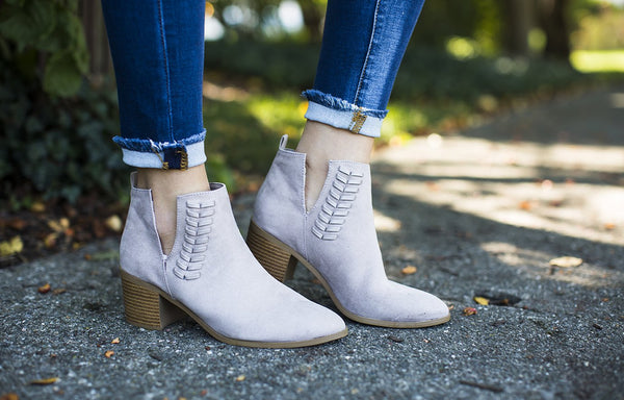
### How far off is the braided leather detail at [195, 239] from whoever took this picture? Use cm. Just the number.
101.7

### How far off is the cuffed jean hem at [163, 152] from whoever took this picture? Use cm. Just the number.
98.1

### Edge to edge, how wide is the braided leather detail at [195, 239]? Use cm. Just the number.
2.7

